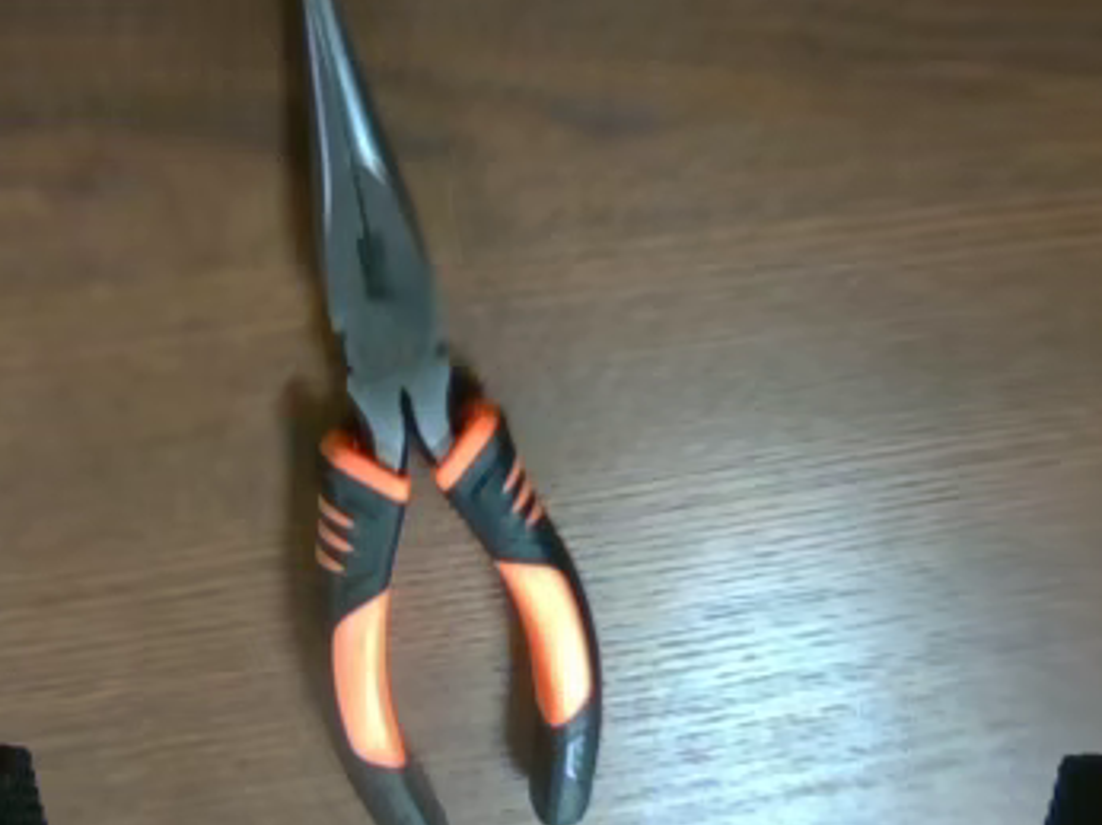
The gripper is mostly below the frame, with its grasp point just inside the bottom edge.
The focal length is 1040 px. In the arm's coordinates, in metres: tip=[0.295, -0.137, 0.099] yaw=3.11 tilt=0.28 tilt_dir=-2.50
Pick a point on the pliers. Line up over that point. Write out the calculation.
Pliers: at (412, 393)
Spot straight below the gripper: (429, 491)
Gap right in the image ~ -0.003 m
Gap up in the image ~ 0.018 m
Image right, in the arm's axes = (cos(yaw), sin(yaw)) = (cos(3.11), sin(3.11)) = (-1.000, 0.032)
Image up, in the arm's axes = (-sin(yaw), cos(yaw)) = (-0.032, -1.000)
Move = gap right * image right + gap up * image up = -0.003 * (-1.000, 0.032) + 0.018 * (-0.032, -1.000) = (0.002, -0.018) m
Goal = tip + move = (0.295, -0.137) + (0.002, -0.018) = (0.297, -0.155) m
Distance to move = sqrt(0.002**2 + (-0.018)**2) = 0.018 m
Lined up already (within 0.02 m)? 0.018 < 0.02, so yes
